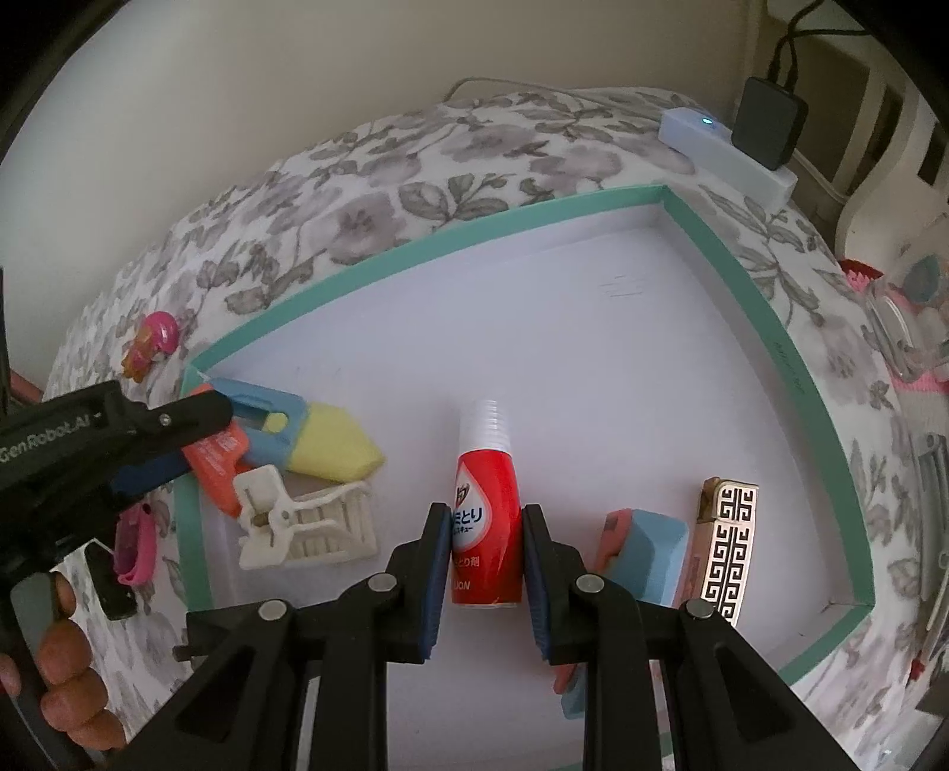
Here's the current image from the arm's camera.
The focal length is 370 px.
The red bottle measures 2.0 centimeters across.
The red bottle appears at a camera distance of 10.3 centimeters.
